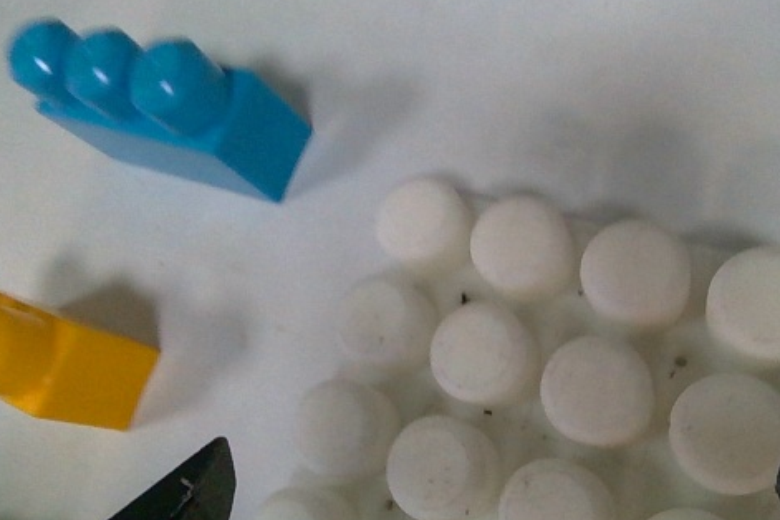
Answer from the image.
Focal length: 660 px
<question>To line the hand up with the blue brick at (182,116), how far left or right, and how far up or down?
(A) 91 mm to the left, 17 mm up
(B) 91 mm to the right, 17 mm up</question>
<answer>A</answer>
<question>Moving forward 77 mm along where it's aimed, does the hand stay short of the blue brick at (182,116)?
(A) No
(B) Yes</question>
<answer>B</answer>
